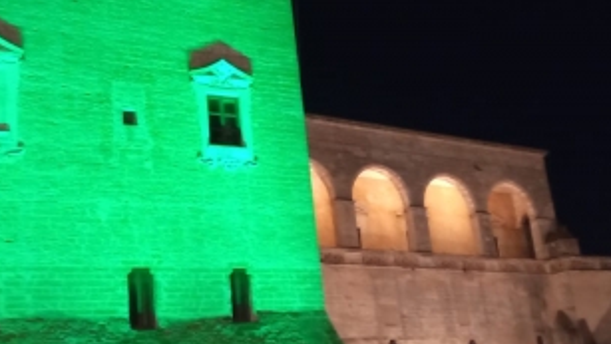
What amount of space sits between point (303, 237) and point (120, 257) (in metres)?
3.88

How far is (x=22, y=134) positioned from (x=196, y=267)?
3974 millimetres

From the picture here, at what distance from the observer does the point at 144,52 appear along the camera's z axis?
1798 cm

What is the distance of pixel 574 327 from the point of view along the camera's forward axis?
27926 mm

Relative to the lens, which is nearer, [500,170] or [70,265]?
[70,265]

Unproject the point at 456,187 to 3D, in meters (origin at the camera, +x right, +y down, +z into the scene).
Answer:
(4.80, 0.50, 28.84)

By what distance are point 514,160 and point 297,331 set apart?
14.9 metres

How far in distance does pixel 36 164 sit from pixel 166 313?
3.54m

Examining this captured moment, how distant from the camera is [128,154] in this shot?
17.1m

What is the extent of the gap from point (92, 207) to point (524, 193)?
1759 centimetres

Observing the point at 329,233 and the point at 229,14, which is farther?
the point at 329,233

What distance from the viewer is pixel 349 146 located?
2589 cm

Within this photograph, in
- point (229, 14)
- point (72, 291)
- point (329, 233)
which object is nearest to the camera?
point (72, 291)

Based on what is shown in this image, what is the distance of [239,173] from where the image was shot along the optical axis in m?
18.0

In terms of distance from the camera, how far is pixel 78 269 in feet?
52.3

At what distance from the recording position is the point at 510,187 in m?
30.0

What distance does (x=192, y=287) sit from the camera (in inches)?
662

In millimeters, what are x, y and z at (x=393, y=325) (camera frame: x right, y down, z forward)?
(2302, 4030, 23942)

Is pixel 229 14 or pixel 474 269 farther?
pixel 474 269

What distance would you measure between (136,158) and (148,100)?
1.26 m

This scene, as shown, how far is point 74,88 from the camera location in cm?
1708

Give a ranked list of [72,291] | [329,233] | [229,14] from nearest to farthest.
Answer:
[72,291] < [229,14] < [329,233]

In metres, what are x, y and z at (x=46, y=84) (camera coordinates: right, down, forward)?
(-4.81, -1.63, 16.81)
